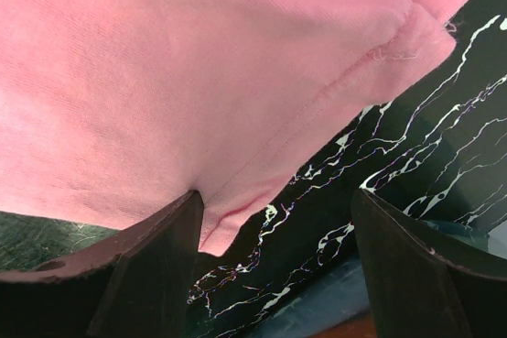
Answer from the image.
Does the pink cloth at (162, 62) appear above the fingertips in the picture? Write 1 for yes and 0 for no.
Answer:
1
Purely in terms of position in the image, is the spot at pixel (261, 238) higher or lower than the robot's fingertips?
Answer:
lower
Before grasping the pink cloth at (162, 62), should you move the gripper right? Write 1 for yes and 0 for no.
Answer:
0
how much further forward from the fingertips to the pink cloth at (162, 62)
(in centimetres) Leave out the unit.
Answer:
0.7
